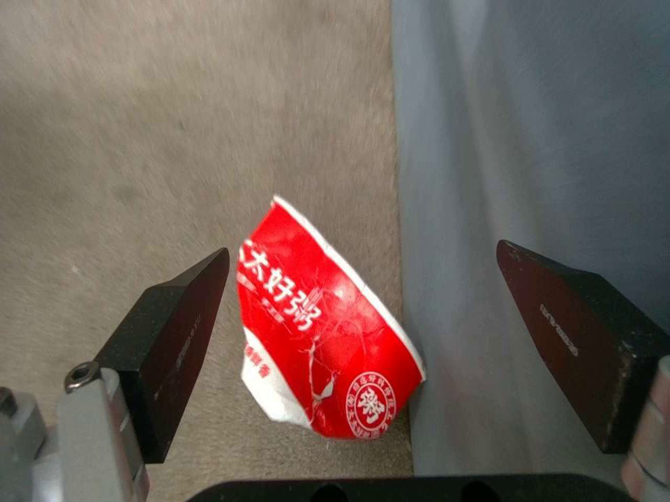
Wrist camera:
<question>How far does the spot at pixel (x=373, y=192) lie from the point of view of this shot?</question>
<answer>I'd estimate 38.3 centimetres.</answer>
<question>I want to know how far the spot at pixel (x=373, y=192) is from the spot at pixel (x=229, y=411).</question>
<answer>roughly 22.3 centimetres</answer>
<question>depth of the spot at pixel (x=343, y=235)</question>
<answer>35.8 centimetres.</answer>
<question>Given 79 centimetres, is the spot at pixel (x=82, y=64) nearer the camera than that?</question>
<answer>yes</answer>
